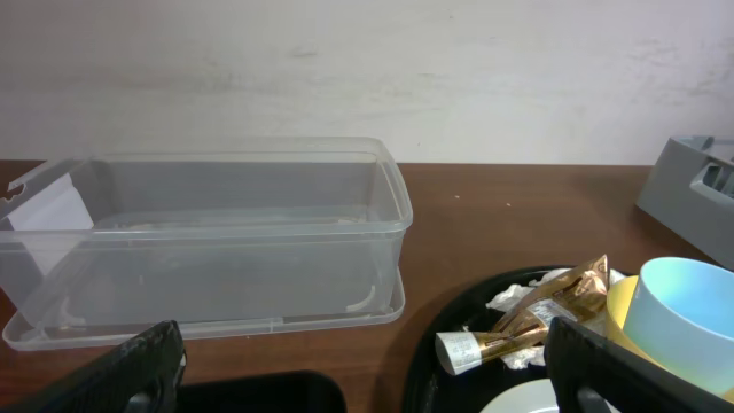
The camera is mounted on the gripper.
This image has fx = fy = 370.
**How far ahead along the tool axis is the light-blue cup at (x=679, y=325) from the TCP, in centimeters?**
9.7

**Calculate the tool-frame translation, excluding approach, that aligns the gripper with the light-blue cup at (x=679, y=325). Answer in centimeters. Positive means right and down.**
[+18.8, +8.9]

